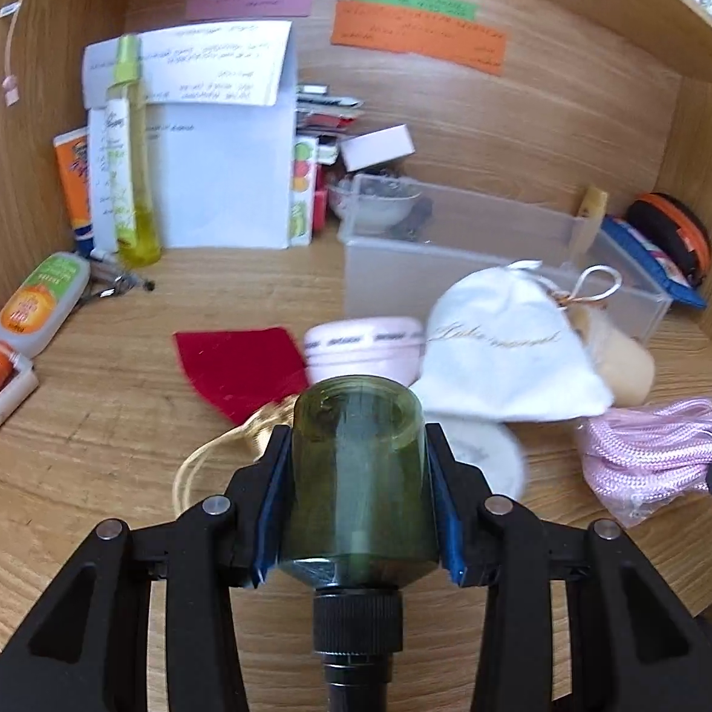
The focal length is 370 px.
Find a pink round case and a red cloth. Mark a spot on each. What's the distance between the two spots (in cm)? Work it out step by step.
Pink round case: pixel (366, 349), depth ≈ 16.9 cm
Red cloth: pixel (239, 368), depth ≈ 18.3 cm
Offset across the image ≈ 6.5 cm
Depth offset = 18.3 − 16.9 = 1.4 cm
Total distance = √(offset across the image² + depth offset²) = √(6.5² + 1.4²) = 6.6 cm
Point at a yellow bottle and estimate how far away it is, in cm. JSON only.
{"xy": [130, 162], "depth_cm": 24.4}
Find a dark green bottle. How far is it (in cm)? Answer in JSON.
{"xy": [360, 470], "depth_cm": 8.6}
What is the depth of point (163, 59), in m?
0.20
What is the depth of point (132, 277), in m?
0.27
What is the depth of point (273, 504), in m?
0.08
